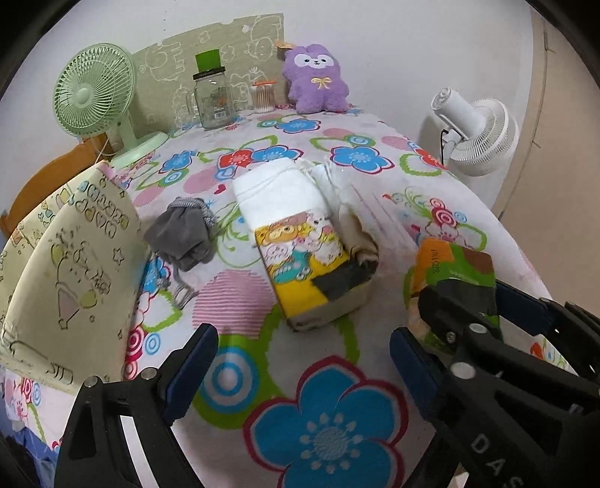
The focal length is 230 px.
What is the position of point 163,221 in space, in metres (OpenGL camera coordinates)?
(-0.109, 0.032, -0.155)

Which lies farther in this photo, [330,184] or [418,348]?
[330,184]

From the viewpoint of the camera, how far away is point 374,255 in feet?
0.426

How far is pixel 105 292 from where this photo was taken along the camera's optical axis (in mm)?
109

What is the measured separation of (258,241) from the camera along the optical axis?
0.151m

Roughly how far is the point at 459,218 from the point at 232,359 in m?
0.229

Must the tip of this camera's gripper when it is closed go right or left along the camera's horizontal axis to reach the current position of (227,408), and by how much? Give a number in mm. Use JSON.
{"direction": "left", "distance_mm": 41}

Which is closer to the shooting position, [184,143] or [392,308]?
[392,308]

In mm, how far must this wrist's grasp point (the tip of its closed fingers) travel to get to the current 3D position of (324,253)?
43

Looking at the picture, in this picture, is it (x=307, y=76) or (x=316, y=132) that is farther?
(x=307, y=76)

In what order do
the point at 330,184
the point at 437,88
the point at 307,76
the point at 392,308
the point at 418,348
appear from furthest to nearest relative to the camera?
the point at 437,88 → the point at 307,76 → the point at 330,184 → the point at 392,308 → the point at 418,348

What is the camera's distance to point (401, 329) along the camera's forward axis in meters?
0.099

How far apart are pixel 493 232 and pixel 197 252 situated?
27.2cm

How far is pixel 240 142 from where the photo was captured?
0.331m

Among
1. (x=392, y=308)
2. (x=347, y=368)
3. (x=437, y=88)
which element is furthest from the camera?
(x=437, y=88)

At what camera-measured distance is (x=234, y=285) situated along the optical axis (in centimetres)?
15.4

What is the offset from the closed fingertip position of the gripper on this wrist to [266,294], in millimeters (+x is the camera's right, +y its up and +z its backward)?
(-23, 14, -18)

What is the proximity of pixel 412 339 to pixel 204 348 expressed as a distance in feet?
0.309

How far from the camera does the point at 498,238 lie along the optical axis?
0.168 meters

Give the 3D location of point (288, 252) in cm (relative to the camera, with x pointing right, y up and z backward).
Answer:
(-0.9, 0.6, -13.9)

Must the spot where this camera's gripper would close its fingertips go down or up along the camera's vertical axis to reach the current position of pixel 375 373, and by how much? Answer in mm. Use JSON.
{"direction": "down", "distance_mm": 26}

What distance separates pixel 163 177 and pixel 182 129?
0.309 meters

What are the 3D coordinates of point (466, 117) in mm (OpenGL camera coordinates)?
(449, 397, -415)

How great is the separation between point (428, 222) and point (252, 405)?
197 mm

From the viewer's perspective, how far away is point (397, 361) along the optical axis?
3.78 inches

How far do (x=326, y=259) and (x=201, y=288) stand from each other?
0.091 m

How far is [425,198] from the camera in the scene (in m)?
0.207
